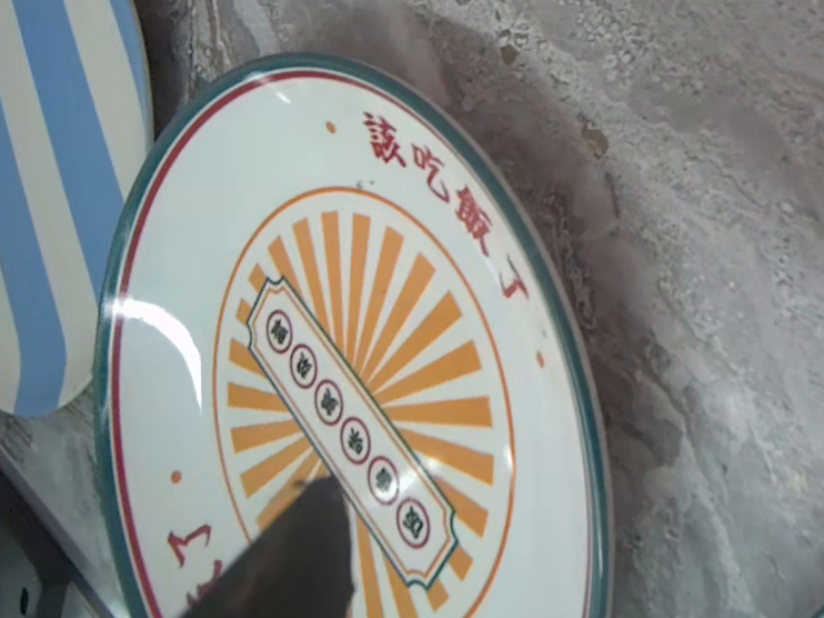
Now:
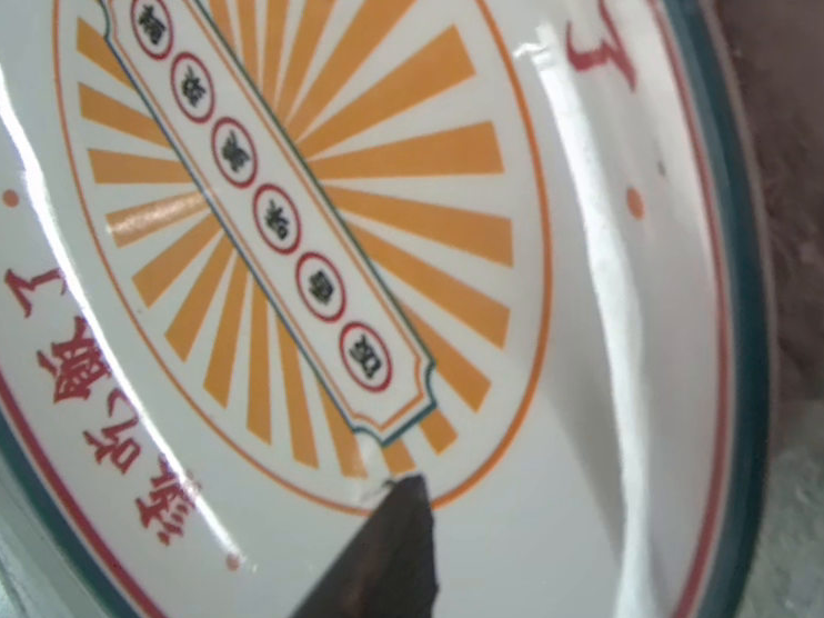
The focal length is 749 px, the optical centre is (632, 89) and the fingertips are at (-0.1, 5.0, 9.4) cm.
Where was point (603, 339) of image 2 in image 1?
[540, 451]
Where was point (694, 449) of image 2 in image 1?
[582, 488]
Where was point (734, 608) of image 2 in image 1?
[616, 603]
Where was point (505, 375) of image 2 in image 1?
[495, 502]
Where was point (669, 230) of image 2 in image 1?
[553, 366]
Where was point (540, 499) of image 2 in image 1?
[522, 584]
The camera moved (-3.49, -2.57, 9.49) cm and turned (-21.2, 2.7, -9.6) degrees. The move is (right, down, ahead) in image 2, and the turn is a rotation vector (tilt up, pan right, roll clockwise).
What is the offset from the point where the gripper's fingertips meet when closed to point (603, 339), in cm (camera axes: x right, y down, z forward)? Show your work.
Same point in image 1: (540, 451)
Lens distortion: small, but non-square pixels can throw off triangulation
Depth ≈ 10.2 cm
Right of the camera ≈ -0.4 cm
Down from the camera ≈ 3.2 cm
From the fingertips = (right, down, depth) − fingertips = (-0.4, 3.2, 10.2) − (-0.1, 5.0, 9.4) = (-0.3, -1.8, 0.8) cm
Between the fingers? no
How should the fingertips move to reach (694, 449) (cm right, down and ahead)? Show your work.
Same point in image 1: (582, 488)
Lens distortion: small
Without the rotation = (582, 488) rotated by (21.2, -2.7, 9.6) degrees = (516, 166)
Disparity in y = 166 − 449 = -283 px
Pixels from centre = 166 − 89 = 77 px
Depth = (focal length × move down − pixels from centre × move ahead) / disparity = (749 × (-2.57) − 77 × 9.49) / (-283) = (-1924.93 − 730.73) / (-283) = -2655.66 / (-283) = 9.4 cm
Right of the camera ≈ 0.8 cm
Down from the camera ≈ 4.2 cm
From the fingertips = (right, down, depth) − fingertips = (0.8, 4.2, 9.4) − (-0.1, 5.0, 9.4) = (0.9, -0.8, 0.0) cm
Between the fingers? yes
